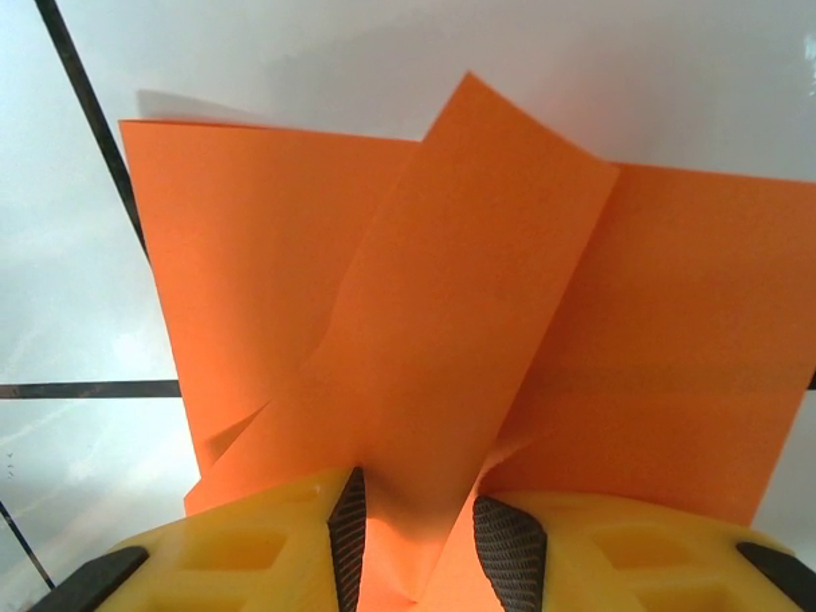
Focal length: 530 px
Prompt: Looking at this frame, how far are the fingertips from the paper located at [470, 316] (cm)?
Response: The paper located at [470, 316] lies roughly 3.7 centimetres from the fingertips.

